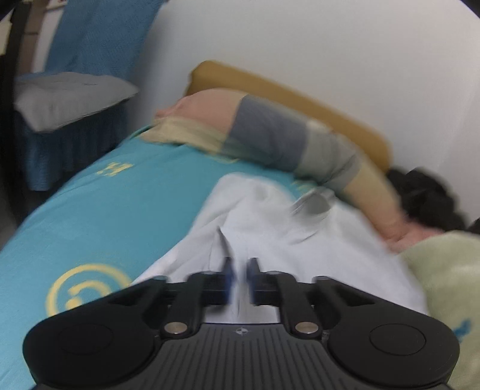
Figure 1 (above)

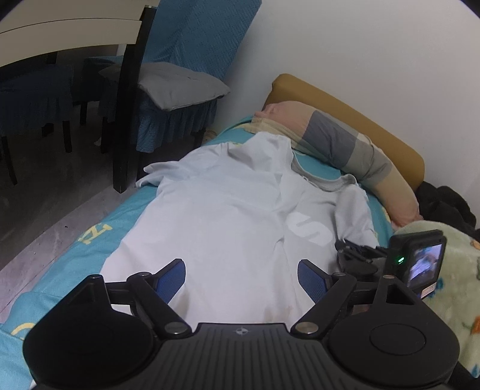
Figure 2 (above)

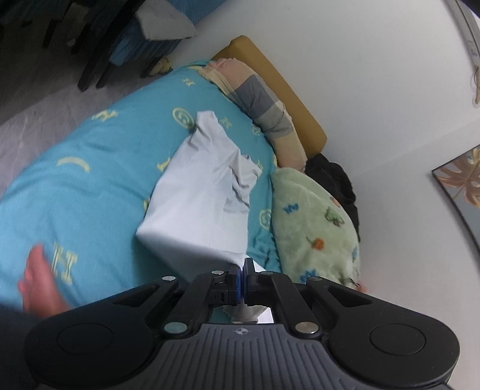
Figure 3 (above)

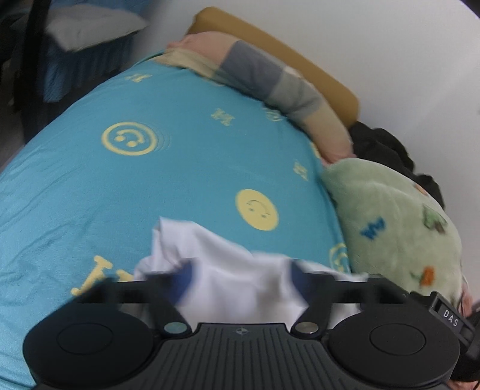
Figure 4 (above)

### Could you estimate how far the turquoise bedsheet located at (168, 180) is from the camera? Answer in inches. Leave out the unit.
10.1

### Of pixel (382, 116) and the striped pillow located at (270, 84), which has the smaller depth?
striped pillow located at (270, 84)

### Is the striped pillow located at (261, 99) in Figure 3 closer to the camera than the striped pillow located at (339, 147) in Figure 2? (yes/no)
no

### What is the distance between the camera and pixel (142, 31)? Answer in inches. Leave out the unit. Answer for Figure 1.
19.7

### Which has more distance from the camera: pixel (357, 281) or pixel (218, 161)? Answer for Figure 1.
pixel (218, 161)

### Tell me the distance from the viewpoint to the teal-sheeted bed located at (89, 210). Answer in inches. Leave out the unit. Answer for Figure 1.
8.2

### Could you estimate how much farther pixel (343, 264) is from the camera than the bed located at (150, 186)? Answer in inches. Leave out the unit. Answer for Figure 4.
4.7

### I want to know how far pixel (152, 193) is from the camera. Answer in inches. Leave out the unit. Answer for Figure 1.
10.5

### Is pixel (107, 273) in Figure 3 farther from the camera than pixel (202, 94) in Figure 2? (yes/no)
no

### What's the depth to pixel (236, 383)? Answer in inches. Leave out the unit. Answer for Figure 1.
1.5

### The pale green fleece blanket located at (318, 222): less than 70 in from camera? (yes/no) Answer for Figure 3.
yes

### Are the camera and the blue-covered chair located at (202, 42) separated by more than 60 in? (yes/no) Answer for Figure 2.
no

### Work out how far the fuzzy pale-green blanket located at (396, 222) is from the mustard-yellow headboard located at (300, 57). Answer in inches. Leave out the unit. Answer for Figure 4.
30.2

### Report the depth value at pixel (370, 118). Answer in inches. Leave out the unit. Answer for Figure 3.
46.4

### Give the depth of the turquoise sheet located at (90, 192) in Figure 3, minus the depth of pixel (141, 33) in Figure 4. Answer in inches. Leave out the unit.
-17.1

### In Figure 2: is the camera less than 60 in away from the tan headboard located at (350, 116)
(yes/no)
yes

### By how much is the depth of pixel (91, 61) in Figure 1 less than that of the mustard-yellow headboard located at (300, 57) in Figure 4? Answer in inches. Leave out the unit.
8.2

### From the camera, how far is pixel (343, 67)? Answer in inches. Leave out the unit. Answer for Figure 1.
26.6

